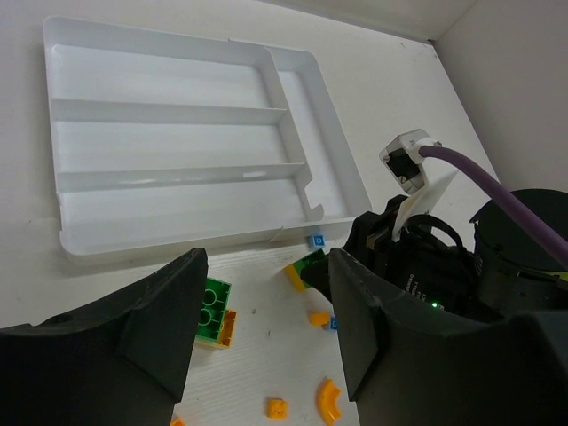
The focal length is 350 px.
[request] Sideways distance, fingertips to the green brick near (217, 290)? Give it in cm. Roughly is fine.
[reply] left by 5
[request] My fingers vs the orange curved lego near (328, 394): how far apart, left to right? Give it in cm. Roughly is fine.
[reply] right by 5
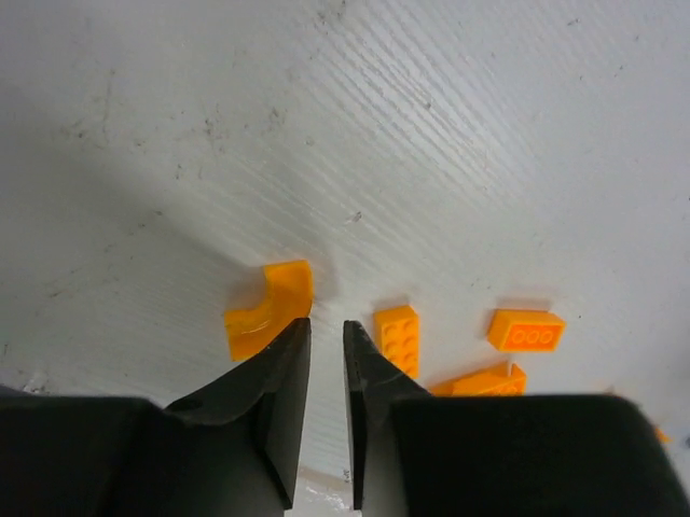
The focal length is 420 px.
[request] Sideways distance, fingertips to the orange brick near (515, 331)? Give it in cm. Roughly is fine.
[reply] right by 8
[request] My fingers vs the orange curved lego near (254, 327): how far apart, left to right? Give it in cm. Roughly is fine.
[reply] left by 3
